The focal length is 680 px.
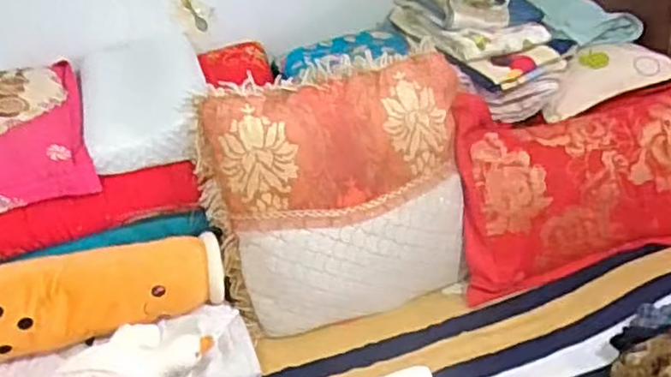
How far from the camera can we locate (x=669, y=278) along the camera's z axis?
164.8 centimetres

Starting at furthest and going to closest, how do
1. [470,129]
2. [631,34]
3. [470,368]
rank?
[631,34] > [470,129] > [470,368]

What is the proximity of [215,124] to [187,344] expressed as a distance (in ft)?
1.564

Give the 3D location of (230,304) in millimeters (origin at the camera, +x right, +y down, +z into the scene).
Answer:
(-246, 272, 1597)

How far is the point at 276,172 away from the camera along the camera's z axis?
1481mm

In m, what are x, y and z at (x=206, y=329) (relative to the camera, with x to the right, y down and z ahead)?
(-0.288, 0.315, 1.524)

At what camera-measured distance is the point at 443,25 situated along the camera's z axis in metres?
1.797

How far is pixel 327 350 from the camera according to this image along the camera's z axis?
1.543m

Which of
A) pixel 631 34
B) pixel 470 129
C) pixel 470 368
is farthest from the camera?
pixel 631 34

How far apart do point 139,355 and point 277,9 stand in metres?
1.190

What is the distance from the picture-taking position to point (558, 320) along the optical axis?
1568mm

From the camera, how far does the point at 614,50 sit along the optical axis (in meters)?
1.819

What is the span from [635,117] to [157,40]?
52.20 inches

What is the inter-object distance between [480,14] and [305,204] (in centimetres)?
75.0

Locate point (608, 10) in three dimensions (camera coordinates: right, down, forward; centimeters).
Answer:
(75.9, -49.4, 189.6)

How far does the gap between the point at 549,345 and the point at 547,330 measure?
0.064 metres

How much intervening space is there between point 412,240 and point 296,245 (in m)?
0.283

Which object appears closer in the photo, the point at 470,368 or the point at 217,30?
the point at 470,368

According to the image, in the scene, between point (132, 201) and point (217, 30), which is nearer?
point (132, 201)

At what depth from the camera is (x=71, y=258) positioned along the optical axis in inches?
56.66

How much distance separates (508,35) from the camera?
183.4 cm

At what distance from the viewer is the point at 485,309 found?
161.2cm

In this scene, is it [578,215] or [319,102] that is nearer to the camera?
[319,102]
